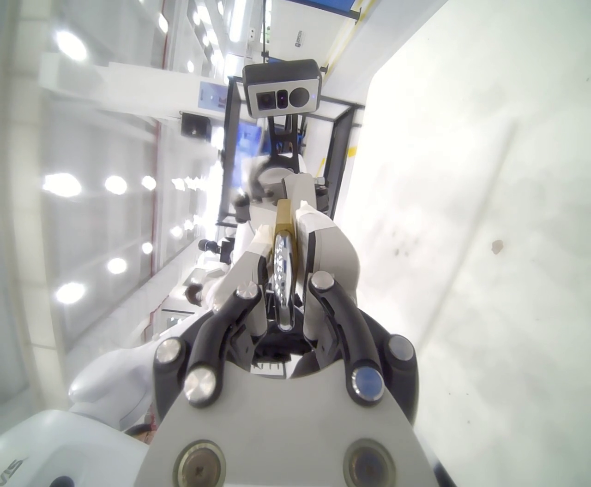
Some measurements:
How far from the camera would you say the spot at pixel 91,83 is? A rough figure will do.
Around 288 centimetres

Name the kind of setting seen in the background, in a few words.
A large, brightly lit indoor workspace

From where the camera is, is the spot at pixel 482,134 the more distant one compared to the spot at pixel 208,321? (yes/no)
Yes

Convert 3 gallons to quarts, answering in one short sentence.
3 gallons is 12 quarts.

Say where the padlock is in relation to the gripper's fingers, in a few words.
Between the two fingers

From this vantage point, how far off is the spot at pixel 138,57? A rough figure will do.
Around 357 centimetres

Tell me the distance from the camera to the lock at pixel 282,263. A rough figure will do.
Around 11 centimetres

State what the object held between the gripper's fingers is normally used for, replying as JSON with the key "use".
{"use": "fastening things shut so they can't be opened without a key or code"}

